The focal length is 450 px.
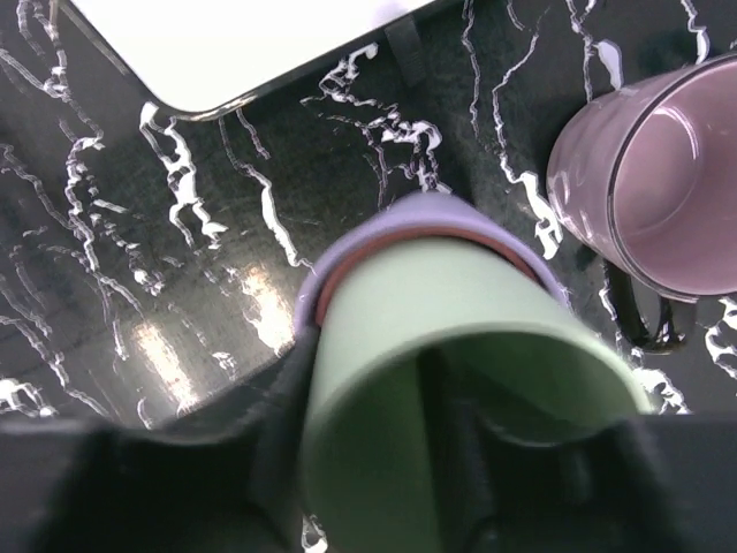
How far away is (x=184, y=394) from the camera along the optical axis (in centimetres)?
30.1

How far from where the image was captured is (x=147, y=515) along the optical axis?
44 millimetres

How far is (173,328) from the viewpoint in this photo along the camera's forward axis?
0.286m

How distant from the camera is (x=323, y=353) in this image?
11.6 cm

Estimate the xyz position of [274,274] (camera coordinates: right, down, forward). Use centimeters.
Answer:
(-5.9, -0.4, 27.3)

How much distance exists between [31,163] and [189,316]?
0.125 metres

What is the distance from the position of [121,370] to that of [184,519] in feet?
0.941

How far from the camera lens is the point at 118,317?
285 mm

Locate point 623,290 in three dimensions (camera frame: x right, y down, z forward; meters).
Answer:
(0.138, 0.005, 0.247)

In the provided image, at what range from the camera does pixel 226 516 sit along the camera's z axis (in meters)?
0.060

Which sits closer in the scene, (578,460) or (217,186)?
(578,460)

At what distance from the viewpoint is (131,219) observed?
0.871 ft

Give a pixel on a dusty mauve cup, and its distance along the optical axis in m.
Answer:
[662,173], 0.240 m

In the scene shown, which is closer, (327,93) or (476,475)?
(476,475)

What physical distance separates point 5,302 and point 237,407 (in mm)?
291

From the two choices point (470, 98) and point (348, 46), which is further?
point (470, 98)

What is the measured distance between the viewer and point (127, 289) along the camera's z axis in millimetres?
280

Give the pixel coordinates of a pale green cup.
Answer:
(461, 346)

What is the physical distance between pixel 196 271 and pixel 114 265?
5.1cm
